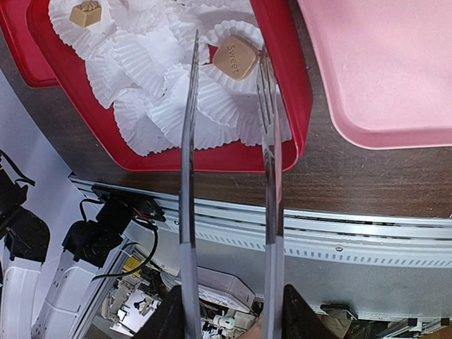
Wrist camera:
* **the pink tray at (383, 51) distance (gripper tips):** 0.162 m
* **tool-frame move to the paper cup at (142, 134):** left 0.090 m, then up 0.025 m, then forward 0.161 m
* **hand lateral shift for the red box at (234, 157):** right 0.002 m
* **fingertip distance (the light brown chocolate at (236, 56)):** 0.137 m
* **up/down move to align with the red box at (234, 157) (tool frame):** up 0.023 m
